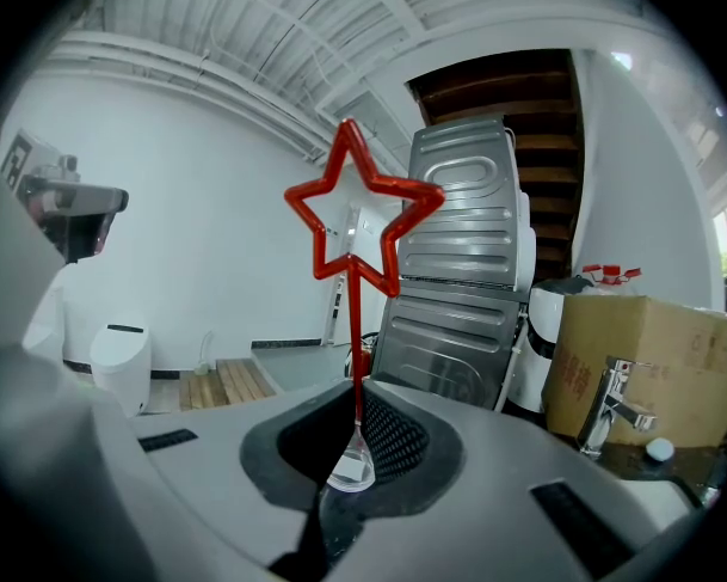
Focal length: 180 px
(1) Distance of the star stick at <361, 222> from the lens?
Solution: The star stick at <361, 222> has a depth from the camera of 7.9 feet.
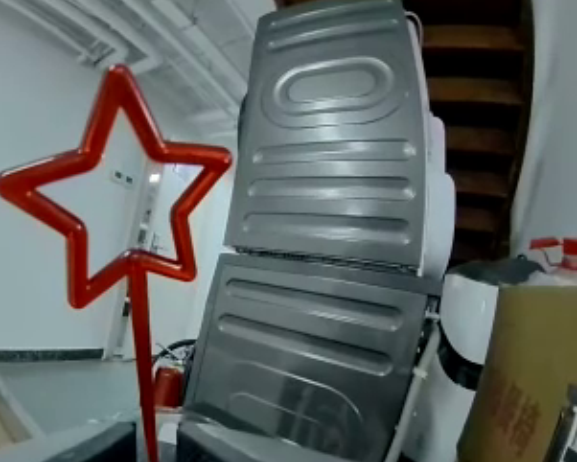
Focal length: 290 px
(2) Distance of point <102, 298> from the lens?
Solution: Point <102, 298> has a depth from the camera of 6.0 feet.
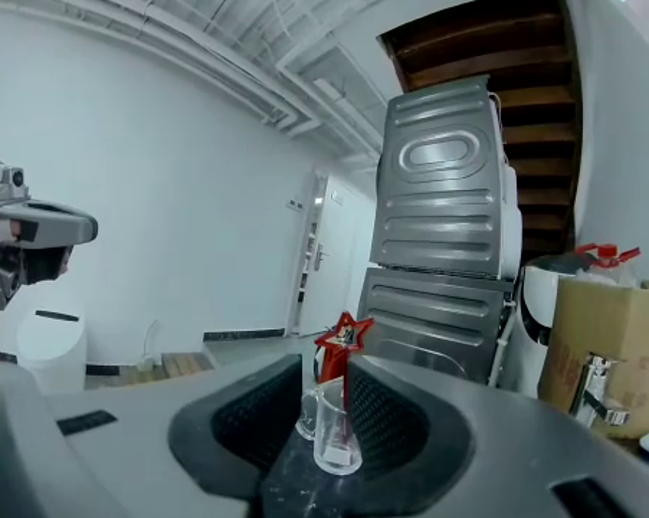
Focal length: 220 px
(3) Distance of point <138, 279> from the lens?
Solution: Point <138, 279> has a depth from the camera of 4.4 feet.
